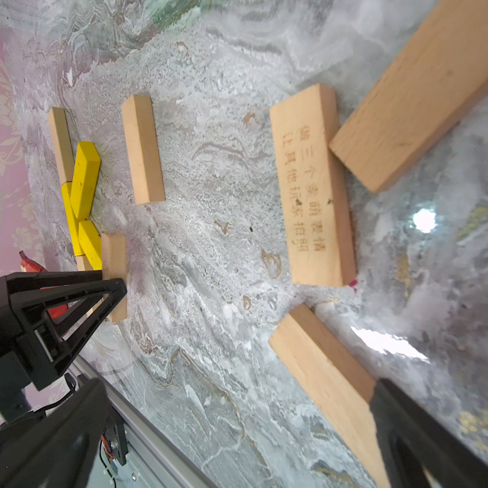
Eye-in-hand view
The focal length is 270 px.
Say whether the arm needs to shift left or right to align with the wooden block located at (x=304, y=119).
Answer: right
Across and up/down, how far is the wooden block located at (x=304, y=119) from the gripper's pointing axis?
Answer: right 0.027 meters / up 0.079 meters
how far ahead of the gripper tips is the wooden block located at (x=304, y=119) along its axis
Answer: 0.057 meters
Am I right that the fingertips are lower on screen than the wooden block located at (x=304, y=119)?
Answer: yes
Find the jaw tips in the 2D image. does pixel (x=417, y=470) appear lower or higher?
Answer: lower
